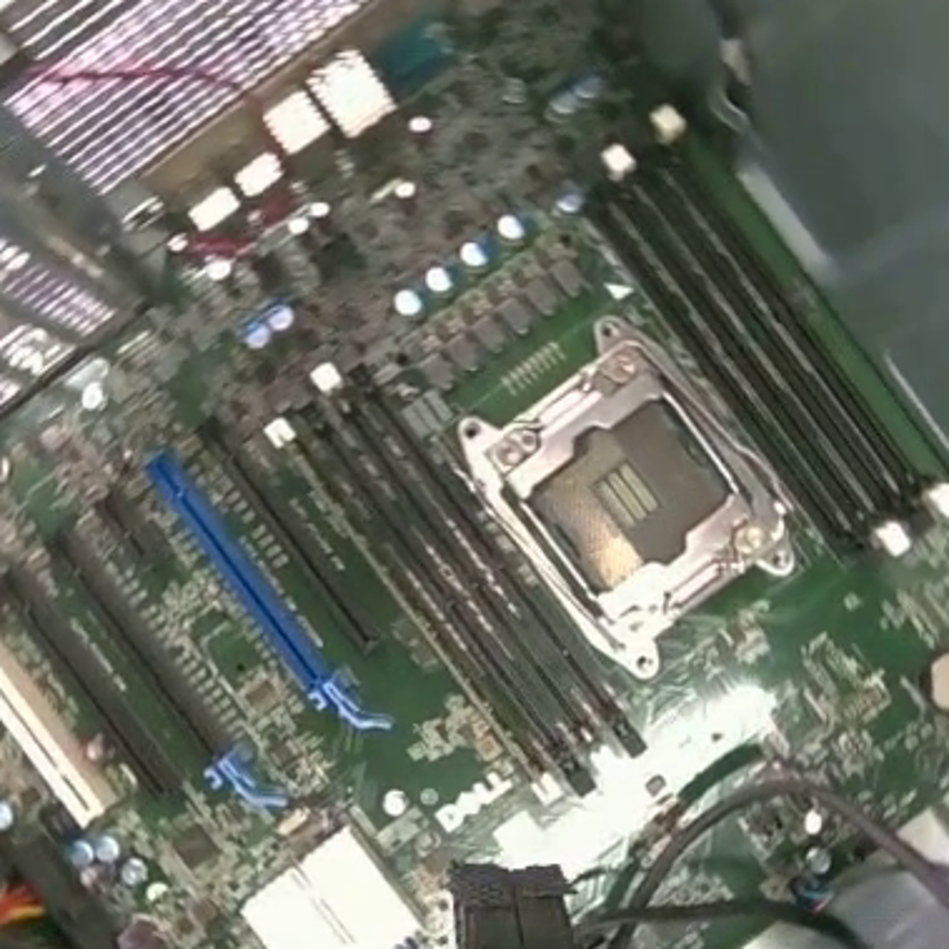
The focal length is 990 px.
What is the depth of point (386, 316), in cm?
32.2
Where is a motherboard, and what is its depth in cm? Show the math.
Pixel: (494, 512)
Opposite edges: (15, 837), (822, 296)
Span in pixels = sqrt((822 - 15)**2 + (837 - 296)**2) = 972 px
Actual span ~ 31.9 cm
Depth = focal length * actual span / span in pixels = 990 * 31.9 / 972 = 32.5 cm
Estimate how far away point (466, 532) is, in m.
0.317
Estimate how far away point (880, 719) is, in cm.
32.4
